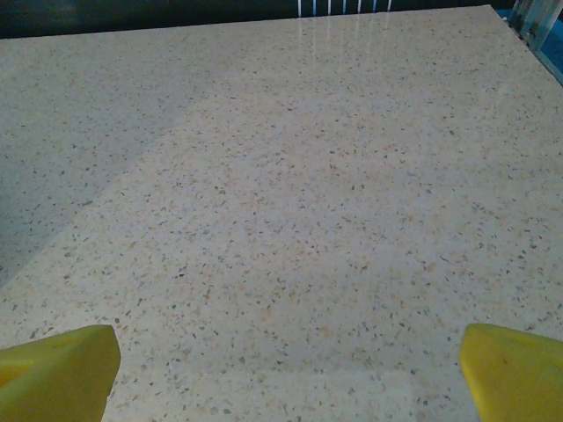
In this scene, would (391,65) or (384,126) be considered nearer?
(384,126)

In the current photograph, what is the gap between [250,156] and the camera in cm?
27.4

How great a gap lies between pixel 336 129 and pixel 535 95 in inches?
7.13

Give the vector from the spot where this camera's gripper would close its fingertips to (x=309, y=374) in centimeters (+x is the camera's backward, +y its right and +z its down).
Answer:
(-8.0, 1.2, 4.6)

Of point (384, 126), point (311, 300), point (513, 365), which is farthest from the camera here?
point (384, 126)

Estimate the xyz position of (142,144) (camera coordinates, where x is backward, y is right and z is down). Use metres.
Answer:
(-0.291, -0.120, -0.059)

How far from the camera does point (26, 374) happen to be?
67 millimetres

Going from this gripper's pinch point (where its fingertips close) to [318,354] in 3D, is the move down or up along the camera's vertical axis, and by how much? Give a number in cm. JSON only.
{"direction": "down", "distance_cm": 3.9}

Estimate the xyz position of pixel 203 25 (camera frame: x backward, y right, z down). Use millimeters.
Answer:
(-427, -99, -237)

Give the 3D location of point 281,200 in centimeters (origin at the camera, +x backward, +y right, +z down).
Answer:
(-24.5, -0.1, -1.0)

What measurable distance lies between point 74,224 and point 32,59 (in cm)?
28.4

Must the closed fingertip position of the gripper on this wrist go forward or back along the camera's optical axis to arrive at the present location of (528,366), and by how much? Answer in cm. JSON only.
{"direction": "back", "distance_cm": 2.4}

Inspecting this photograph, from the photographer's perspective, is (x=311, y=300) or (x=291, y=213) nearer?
(x=311, y=300)

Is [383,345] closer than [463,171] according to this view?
Yes

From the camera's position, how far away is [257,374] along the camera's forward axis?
6.88 inches

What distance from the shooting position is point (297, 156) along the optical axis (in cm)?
27.1

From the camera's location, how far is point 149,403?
0.170m

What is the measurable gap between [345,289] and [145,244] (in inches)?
5.23

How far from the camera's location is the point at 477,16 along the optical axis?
39.6cm

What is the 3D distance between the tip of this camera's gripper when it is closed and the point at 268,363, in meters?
0.095

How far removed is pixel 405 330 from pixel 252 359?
0.083 metres

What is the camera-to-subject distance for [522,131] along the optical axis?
0.273 metres

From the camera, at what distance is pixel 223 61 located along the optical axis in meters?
0.368

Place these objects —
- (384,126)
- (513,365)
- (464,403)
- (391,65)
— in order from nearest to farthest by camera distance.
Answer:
(513,365) → (464,403) → (384,126) → (391,65)

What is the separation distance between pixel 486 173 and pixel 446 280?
0.322 ft

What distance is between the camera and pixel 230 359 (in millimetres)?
180

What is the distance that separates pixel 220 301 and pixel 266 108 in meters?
0.186
